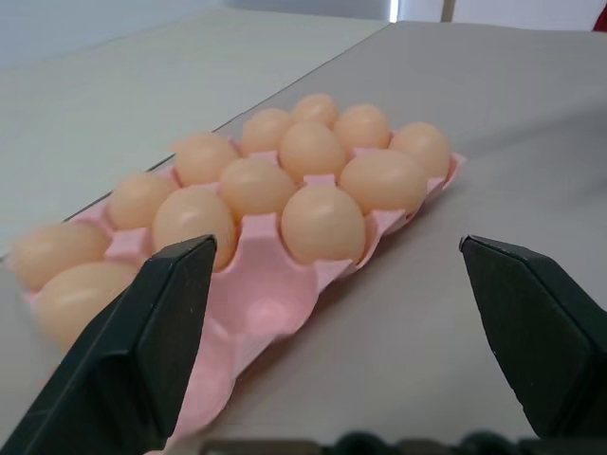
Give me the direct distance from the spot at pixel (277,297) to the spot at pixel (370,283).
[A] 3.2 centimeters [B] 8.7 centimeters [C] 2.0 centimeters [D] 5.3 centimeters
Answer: D
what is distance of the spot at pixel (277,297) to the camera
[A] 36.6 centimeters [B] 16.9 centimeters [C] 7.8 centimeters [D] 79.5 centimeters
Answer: B
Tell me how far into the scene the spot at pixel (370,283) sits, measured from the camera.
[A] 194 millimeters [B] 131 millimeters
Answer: A
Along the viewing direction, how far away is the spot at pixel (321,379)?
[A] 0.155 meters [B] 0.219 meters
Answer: A
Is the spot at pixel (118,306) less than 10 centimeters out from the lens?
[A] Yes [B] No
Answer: A
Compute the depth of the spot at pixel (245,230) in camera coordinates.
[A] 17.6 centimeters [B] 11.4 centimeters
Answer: A
